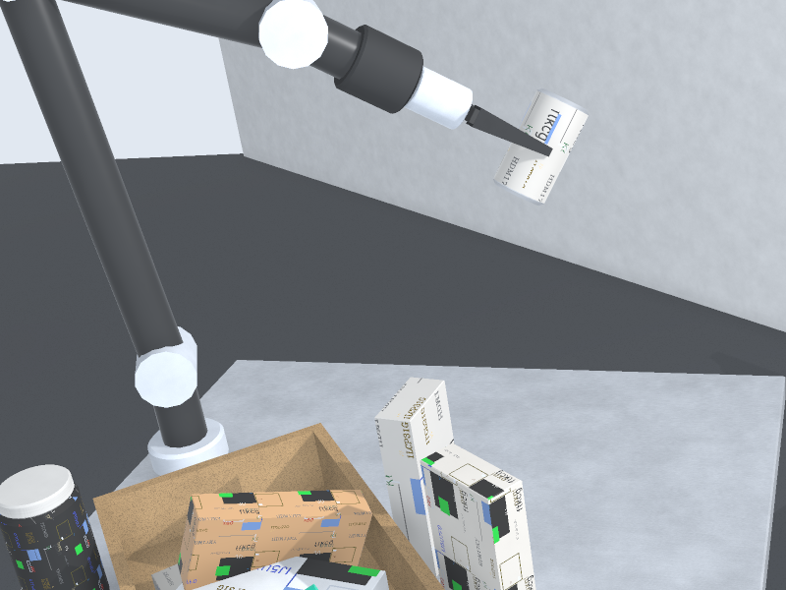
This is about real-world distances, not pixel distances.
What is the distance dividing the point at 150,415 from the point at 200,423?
2.24 metres

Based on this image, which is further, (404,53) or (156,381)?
(156,381)

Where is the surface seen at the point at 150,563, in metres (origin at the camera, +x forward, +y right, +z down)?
(1.243, -0.258, 0.286)

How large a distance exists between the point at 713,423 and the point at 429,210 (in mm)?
3493

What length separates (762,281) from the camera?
3442mm

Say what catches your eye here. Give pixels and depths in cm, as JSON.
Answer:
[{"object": "box", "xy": [269, 531], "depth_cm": 108.0}, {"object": "jar", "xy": [49, 531], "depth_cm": 112.4}]

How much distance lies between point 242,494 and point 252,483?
0.20 m

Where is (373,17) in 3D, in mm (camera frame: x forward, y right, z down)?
(4613, -76, -1098)

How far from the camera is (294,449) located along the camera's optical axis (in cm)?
130.1

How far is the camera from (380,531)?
3.694 feet

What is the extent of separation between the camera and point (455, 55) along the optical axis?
14.006 feet

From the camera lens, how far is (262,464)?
4.239ft

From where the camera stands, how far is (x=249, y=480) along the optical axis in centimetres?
129.2

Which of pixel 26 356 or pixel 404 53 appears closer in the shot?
pixel 404 53

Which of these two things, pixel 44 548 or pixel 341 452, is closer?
pixel 44 548

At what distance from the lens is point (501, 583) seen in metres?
1.00

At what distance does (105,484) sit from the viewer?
3.25 meters

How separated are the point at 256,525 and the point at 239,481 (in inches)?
8.73
